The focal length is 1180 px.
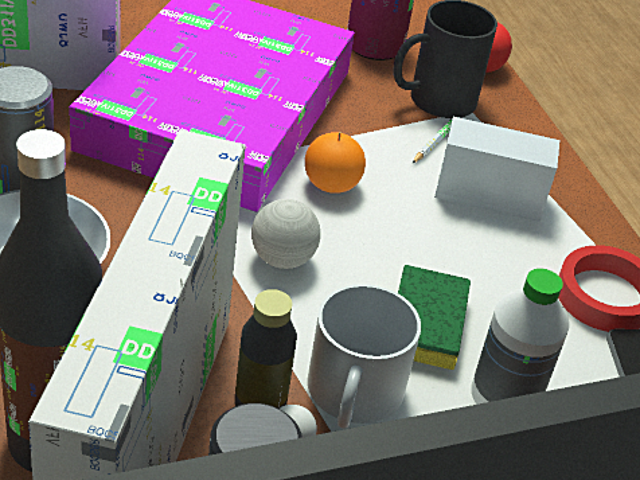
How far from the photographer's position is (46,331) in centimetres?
82.9

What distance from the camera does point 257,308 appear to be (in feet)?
3.06

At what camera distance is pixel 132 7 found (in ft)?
4.81

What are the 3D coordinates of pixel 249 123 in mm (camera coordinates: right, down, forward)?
(-72, -120, 1221)

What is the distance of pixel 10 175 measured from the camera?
3.756 ft

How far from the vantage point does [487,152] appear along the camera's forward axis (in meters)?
1.21

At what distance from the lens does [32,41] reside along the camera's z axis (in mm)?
1280

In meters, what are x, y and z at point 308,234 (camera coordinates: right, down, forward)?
(-0.011, -0.005, 1.111)

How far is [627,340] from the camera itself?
1.12 m

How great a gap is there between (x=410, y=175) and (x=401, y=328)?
291 mm

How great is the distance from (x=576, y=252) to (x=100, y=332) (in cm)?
57.2

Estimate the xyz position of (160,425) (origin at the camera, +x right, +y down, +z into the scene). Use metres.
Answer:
(-0.115, 0.134, 0.854)

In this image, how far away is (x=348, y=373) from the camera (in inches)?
38.44

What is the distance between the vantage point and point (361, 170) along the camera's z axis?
121.9 cm
